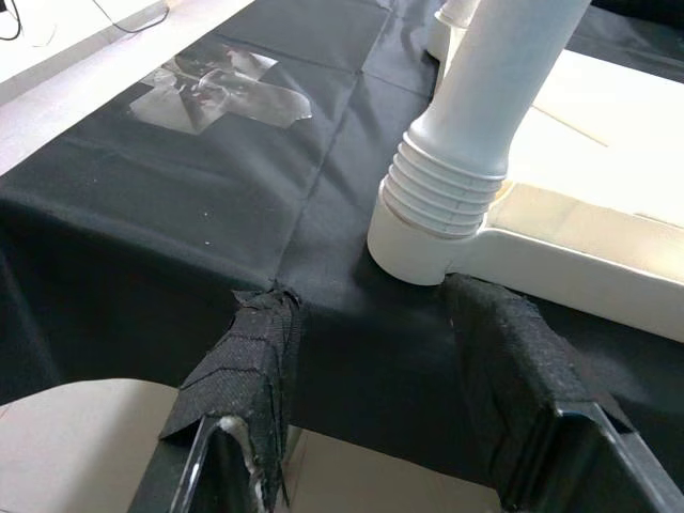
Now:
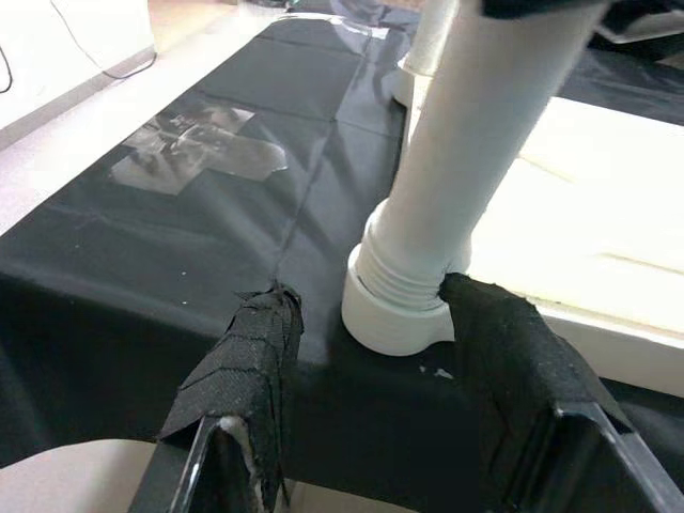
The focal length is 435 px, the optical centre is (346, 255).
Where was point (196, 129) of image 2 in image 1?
[217, 73]
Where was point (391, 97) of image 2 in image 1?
[423, 51]
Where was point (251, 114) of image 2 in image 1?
[274, 62]
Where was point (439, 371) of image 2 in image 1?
hidden
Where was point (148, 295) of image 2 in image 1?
[168, 234]
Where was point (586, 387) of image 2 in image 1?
on the gripper
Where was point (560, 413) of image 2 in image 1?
on the gripper
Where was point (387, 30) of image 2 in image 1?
out of view
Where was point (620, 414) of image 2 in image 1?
on the gripper
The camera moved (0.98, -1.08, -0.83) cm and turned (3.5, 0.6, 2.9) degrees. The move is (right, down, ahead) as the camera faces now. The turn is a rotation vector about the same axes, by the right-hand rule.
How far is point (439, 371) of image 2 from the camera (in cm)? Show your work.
In image 1: hidden, so can't triangulate
Estimated depth: about 17.7 cm
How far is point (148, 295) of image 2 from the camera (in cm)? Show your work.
In image 1: (168, 234)
Lens distortion: small
Corrected for the turn = (168, 234) rotated by (-3.5, -0.6, -2.9) degrees = (163, 270)
Disparity in y = 270 - 295 = -25 px
Pixels from centre = 270 - 255 = 15 px
Depth = (focal length * move down - pixels from centre * move ahead) / disparity = (435 * (-1.08) - 15 * (-0.83)) / (-25) = (-469.8 - (-12.45)) / (-25) = -457.35 / (-25) = 18.3 cm
